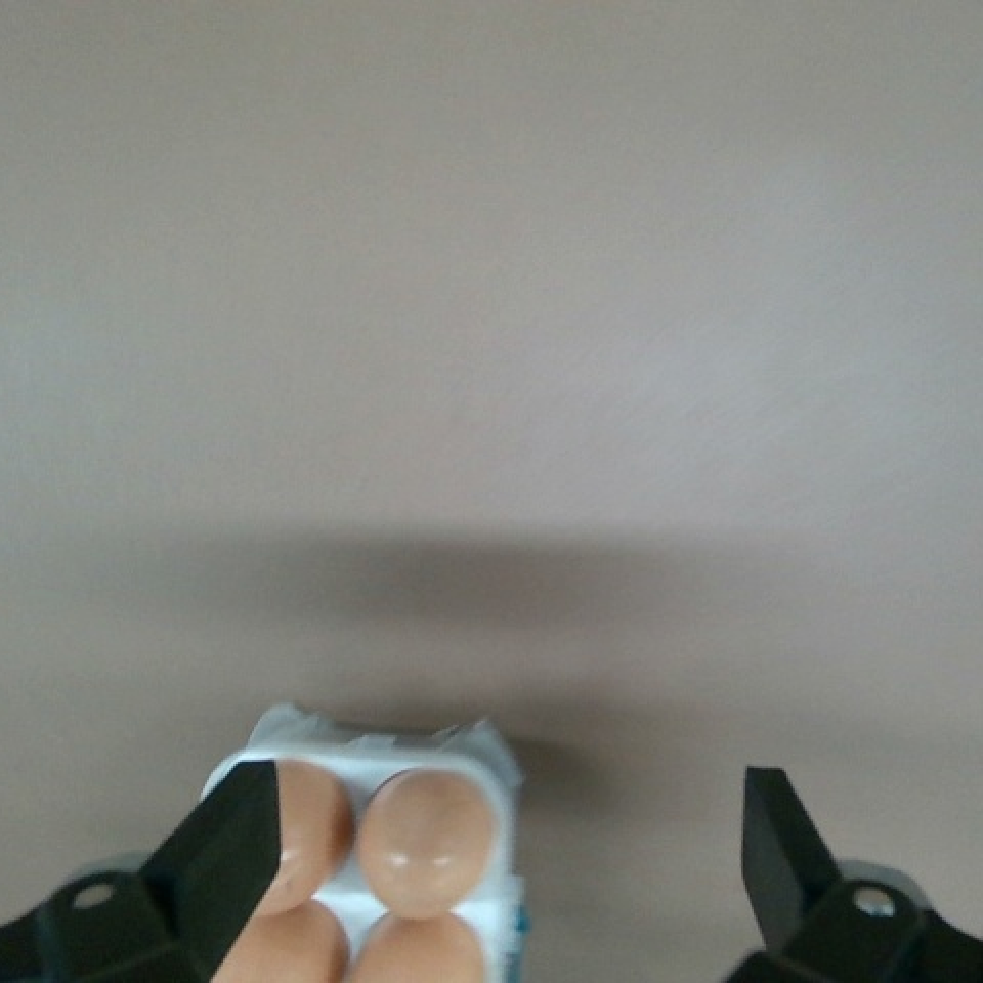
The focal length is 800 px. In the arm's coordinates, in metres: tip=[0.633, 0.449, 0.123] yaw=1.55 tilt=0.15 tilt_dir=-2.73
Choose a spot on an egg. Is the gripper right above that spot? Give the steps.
Egg: at (431, 824)
Spot straight below the gripper: (558, 666)
Error right in the picture ≈ -0.033 m
Error up in the picture ≈ -0.033 m
Picture right, in the arm's axes = (cos(yaw), sin(yaw)) = (cos(1.55), sin(1.55)) = (0.021, 1.000)
Picture up, in the arm's axes = (-sin(yaw), cos(yaw)) = (-1.000, 0.021)
Move = error right * picture right + error up * picture up = -0.033 * (0.021, 1.000) + (-0.033) * (-1.000, 0.021) = (0.032, -0.034) m
New position = tip + move = (0.633, 0.449) + (0.032, -0.034) = (0.665, 0.415) m
Distance to move = sqrt(0.032^2 + (-0.034)^2) = 0.047 m
Lined up (within 0.02 m)? 0.047 >= 0.02, so no
